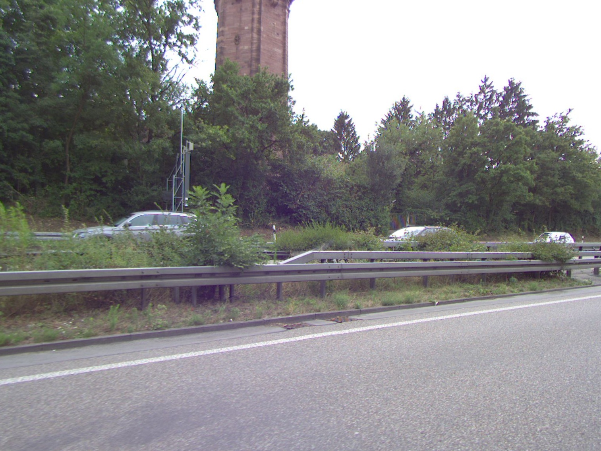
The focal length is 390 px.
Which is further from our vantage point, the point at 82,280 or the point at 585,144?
the point at 585,144

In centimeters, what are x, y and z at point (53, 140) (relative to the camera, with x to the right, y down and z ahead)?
(-1270, -421, 1995)

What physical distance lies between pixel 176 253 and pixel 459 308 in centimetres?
556

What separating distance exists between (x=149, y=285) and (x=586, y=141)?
168 ft

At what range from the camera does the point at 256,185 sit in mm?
25636

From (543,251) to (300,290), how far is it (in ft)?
27.1

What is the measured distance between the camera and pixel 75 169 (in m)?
21.0

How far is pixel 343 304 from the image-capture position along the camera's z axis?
24.1 feet

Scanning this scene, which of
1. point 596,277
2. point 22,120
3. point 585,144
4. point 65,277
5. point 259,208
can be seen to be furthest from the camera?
point 585,144

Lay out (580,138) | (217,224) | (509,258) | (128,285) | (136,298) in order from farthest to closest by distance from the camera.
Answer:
(580,138)
(509,258)
(217,224)
(136,298)
(128,285)

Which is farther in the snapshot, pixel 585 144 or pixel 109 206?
pixel 585 144

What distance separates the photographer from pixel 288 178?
91.6ft

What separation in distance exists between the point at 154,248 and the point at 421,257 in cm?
607

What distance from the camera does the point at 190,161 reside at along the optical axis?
24.8m

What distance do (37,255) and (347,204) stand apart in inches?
983

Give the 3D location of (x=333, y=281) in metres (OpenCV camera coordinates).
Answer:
(0.71, 1.16, 8.47)

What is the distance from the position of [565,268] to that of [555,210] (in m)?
41.5

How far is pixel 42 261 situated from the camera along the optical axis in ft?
18.5

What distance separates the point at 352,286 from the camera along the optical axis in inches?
339

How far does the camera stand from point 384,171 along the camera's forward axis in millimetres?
30309

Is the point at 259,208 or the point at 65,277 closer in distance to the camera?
the point at 65,277

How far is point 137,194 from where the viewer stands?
817 inches

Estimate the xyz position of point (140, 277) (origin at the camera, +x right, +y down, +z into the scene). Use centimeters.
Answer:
(-242, 76, 585)
